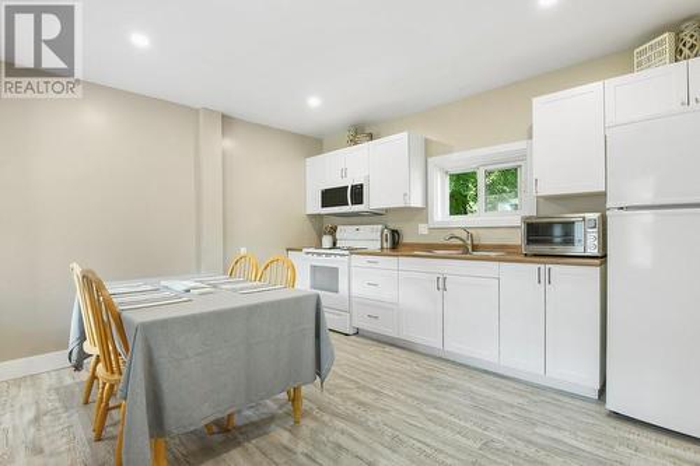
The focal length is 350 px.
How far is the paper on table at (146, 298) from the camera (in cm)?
193.9
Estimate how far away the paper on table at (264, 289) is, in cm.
214.5
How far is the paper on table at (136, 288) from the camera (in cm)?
217.6
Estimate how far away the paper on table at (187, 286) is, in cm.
219.7
